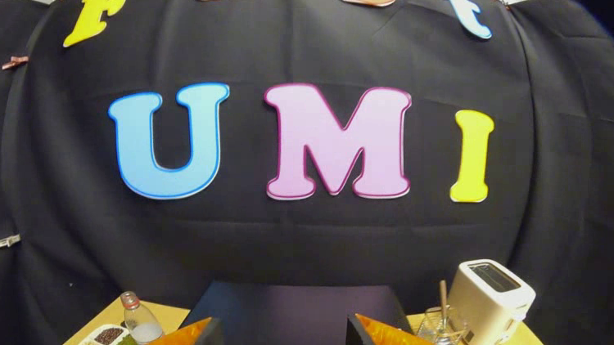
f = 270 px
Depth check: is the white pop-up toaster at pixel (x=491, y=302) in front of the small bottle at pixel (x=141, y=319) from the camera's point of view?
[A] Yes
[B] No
B
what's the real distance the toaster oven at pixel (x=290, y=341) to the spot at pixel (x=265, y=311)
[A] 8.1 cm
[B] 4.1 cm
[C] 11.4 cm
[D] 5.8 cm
A
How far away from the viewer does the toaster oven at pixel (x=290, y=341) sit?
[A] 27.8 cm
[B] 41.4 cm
A
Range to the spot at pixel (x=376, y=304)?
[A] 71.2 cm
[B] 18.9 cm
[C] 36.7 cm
C
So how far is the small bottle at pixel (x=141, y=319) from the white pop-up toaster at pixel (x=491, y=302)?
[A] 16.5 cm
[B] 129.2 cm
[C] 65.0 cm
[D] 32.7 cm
C
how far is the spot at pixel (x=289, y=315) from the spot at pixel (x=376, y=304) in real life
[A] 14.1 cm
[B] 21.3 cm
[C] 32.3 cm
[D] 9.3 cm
A
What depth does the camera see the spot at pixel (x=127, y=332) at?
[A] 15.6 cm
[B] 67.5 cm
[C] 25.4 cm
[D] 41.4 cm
D
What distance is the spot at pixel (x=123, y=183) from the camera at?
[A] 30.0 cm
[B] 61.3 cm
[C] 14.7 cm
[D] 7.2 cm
B
